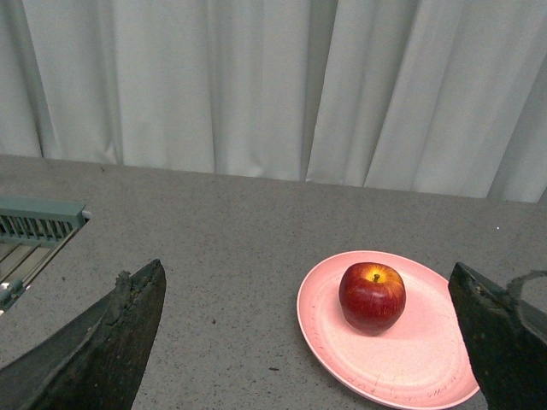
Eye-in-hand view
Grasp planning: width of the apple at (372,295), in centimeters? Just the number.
7.4
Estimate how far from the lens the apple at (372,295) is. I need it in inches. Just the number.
14.9
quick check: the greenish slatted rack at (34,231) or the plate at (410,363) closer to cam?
plate
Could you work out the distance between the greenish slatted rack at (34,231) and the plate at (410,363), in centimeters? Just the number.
64.1
